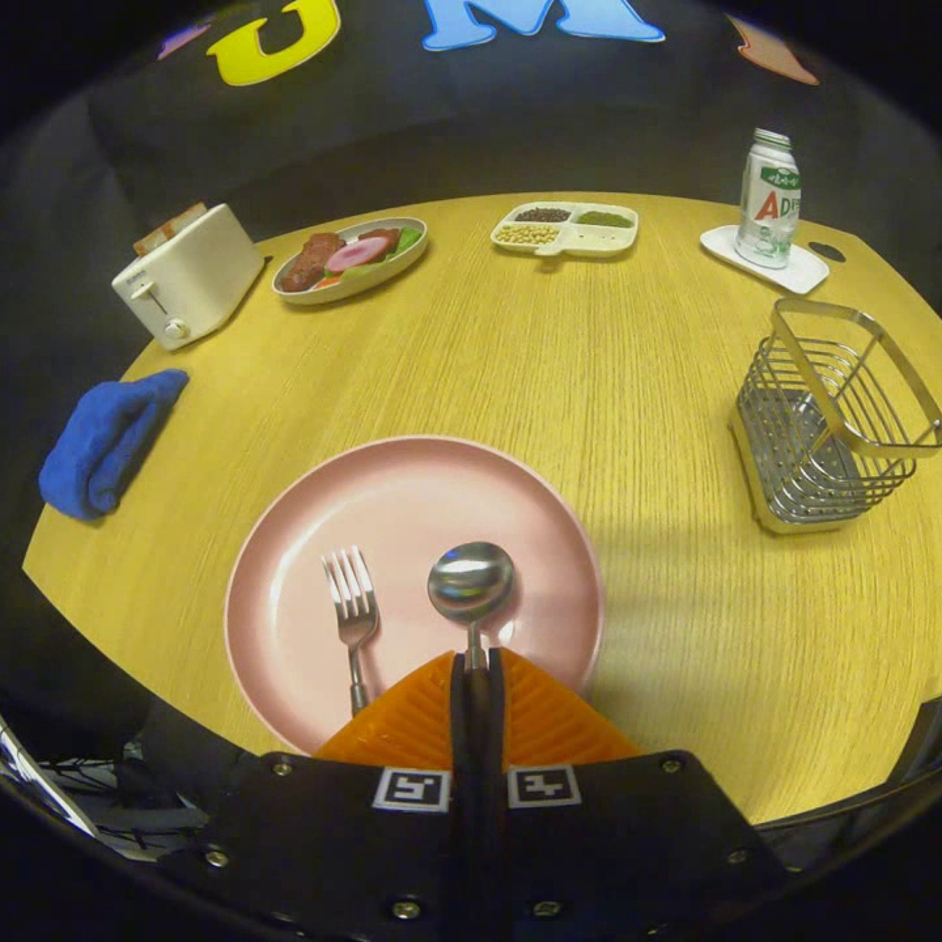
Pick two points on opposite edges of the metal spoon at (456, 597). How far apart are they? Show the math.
Actual size ≈ 2.9 cm
Edges: (428, 588), (495, 611)
Apparent size = sqrt((495 - 428)^2 + (611 - 588)^2) = 71 px
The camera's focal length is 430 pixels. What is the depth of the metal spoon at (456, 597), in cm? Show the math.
Depth = focal length * actual size / apparent size = 430 * 2.9 / 71 = 17.6 cm
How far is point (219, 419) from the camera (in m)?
0.319
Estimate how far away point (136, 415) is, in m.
0.303
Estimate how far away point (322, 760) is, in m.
0.067
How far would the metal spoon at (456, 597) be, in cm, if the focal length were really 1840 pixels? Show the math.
Depth = focal length * actual size / apparent size = 1840 * 2.9 / 71 = 75.2 cm
